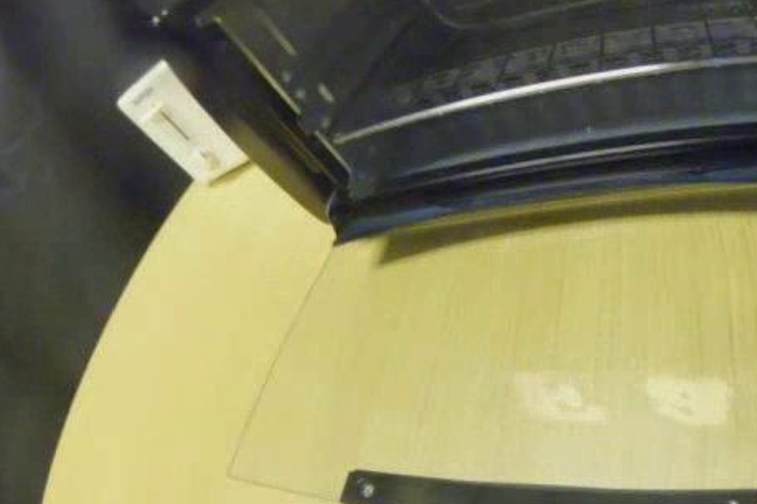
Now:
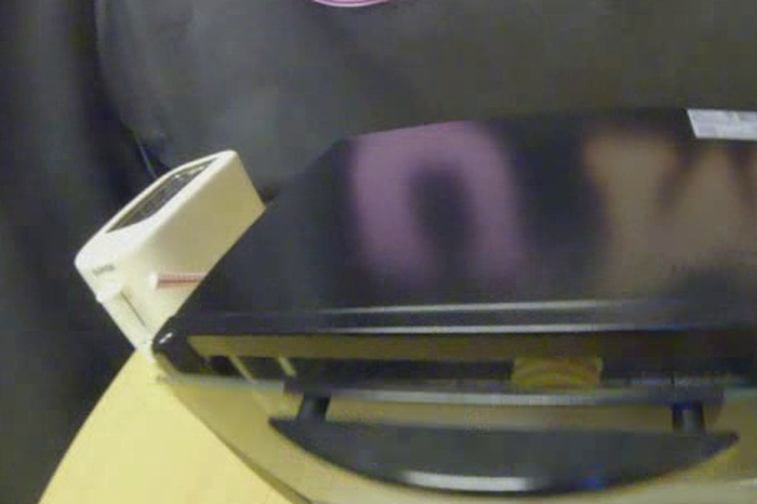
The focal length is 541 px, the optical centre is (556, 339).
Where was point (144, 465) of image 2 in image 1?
[194, 265]
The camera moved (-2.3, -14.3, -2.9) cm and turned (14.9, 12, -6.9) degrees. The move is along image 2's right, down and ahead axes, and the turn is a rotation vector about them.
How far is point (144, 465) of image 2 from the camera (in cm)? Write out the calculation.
Same point in image 1: (194, 265)
Lens distortion: too large to triangulate
Depth by eye ≈ 34.7 cm
